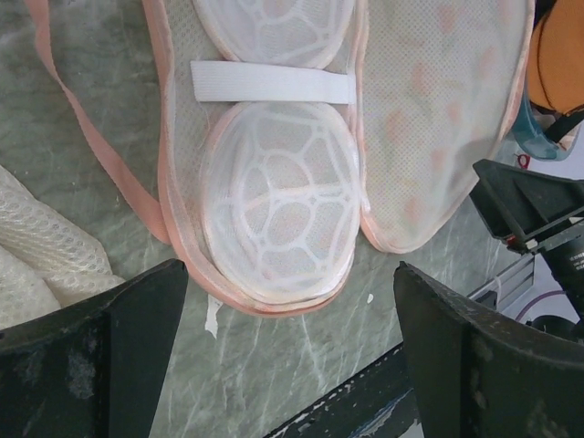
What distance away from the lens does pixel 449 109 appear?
350 mm

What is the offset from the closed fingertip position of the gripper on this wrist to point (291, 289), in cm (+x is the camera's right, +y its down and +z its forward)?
(0.1, 3.0, 12.3)

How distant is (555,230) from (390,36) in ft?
0.699

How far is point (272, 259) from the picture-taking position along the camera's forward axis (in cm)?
27.7

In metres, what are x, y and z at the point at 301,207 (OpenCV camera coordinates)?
(0.008, -0.009, 0.299)

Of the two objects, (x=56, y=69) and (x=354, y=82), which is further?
(x=354, y=82)

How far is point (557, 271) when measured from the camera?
34.9 centimetres

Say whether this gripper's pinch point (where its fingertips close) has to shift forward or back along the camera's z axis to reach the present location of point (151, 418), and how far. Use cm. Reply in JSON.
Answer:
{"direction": "back", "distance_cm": 3.1}

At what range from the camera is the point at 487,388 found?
0.236 feet

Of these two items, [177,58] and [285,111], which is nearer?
[177,58]

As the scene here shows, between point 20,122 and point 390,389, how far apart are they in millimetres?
413

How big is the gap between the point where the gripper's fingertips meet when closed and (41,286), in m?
0.109

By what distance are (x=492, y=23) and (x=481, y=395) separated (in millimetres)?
362

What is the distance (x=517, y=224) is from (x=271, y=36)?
0.831 ft

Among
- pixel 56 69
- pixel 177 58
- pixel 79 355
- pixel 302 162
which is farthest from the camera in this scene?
pixel 302 162

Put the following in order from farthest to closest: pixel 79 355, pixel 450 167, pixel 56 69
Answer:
pixel 450 167 → pixel 56 69 → pixel 79 355

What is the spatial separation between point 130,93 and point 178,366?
0.558ft

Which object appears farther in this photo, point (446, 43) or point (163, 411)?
point (446, 43)

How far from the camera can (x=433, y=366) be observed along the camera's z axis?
4.00 inches

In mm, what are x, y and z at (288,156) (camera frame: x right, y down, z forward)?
(-2, -45, 288)

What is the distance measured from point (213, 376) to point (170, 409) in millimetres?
34

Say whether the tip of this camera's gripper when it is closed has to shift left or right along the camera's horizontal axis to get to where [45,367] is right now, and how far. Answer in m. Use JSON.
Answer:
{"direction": "left", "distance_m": 0.042}

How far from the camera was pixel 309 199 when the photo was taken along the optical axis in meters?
0.303

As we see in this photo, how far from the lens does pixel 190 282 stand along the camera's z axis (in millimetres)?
256

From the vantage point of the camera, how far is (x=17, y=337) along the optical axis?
0.078 meters

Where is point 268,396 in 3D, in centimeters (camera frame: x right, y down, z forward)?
(-1.8, 14.2, 31.4)

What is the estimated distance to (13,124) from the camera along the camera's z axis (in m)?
0.186
